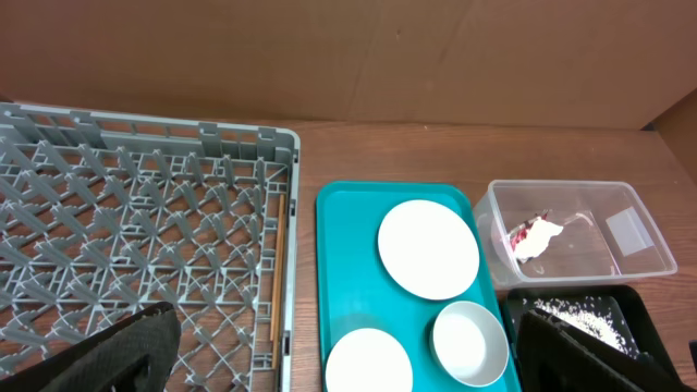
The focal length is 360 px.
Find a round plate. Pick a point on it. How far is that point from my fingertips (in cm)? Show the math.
Where the fingertips would meet: at (346, 322), depth: about 9.5 cm
Round plate: at (427, 243), depth: about 64.0 cm
Ahead = object depth - fingertip depth = 64.0 - 9.5 = 54.5 cm
Right of the fingertips: about 14.1 cm
Down from the fingertips: about 5.0 cm
Straight-line distance = sqrt(ahead^2 + right^2 + down^2) = sqrt(54.5^2 + 14.1^2 + 5.0^2) = 56.5 cm
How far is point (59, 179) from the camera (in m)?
0.558
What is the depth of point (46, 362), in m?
0.062
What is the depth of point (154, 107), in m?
0.663
